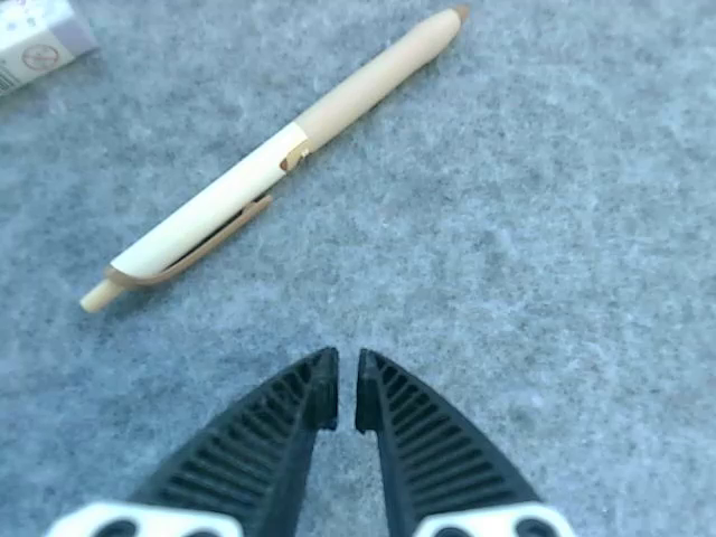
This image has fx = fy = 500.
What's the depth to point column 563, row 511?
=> 13.2 centimeters
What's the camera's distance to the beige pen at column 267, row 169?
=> 14.4 centimeters
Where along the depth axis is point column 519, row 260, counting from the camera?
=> 14.6 centimeters
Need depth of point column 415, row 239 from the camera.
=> 14.8 centimeters
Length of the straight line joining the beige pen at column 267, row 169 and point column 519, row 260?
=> 7.7 centimeters
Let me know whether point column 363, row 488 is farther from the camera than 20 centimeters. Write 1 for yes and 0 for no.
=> 0
